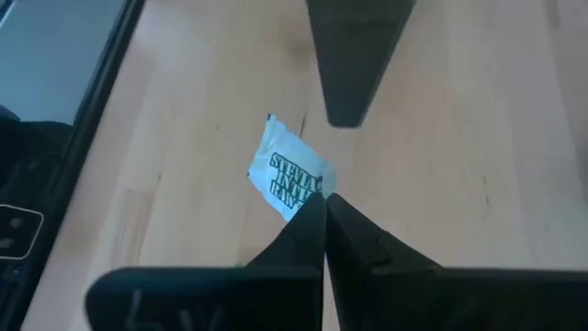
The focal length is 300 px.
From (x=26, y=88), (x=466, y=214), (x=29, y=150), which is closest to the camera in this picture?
(x=466, y=214)

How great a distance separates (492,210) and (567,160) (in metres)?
0.08

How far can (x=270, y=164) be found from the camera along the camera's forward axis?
4.95 inches

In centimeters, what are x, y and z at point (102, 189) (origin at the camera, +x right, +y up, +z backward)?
(-19.3, -2.5, -30.2)

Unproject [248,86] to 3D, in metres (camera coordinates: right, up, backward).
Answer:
(-0.047, 0.086, -0.326)

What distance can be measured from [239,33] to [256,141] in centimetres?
14.9

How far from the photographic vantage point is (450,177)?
26.2 cm

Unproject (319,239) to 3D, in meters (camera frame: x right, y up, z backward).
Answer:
(0.007, -0.017, -0.070)

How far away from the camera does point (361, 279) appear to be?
2.55 inches

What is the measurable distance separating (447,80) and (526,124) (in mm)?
81

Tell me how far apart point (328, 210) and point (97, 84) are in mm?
378

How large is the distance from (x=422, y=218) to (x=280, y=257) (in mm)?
224

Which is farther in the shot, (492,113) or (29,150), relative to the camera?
(29,150)

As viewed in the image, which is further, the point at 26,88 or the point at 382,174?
the point at 26,88

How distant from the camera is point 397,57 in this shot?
12.42 inches

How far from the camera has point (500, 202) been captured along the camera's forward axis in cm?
24.9

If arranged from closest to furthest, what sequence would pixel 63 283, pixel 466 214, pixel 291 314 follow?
pixel 291 314 → pixel 466 214 → pixel 63 283

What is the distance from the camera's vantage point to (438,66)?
30.5 cm

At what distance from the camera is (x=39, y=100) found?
356mm

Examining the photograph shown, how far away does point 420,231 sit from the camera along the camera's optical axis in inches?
9.80

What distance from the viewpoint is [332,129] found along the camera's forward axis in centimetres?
29.5

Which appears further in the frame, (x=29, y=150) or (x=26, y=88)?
(x=26, y=88)

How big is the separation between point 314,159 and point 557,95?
0.29 meters
